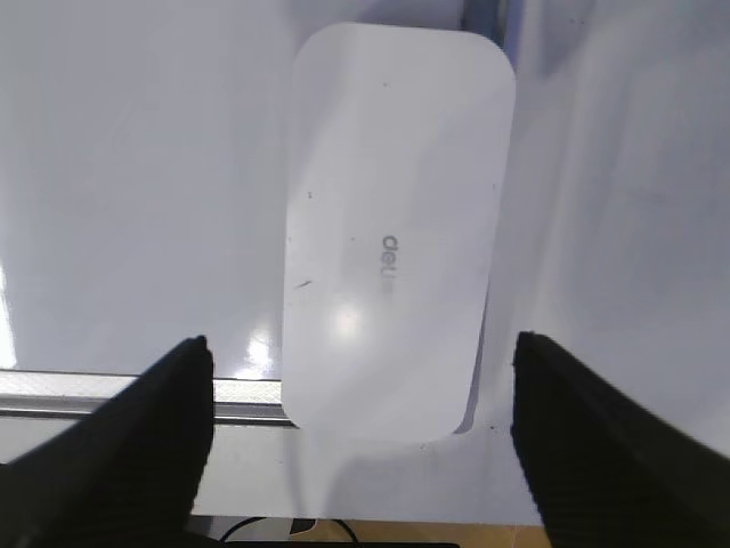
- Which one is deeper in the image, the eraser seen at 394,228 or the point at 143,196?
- The point at 143,196 is farther.
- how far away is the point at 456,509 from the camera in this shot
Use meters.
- Estimated at 0.255 m.
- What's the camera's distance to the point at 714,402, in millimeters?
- Roughly 237 mm.
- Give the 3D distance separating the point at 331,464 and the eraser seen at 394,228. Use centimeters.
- I get 13.0 cm.
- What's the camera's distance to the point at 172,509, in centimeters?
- It's roughly 9.7 cm from the lens.
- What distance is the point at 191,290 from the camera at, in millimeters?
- Close to 206 mm.
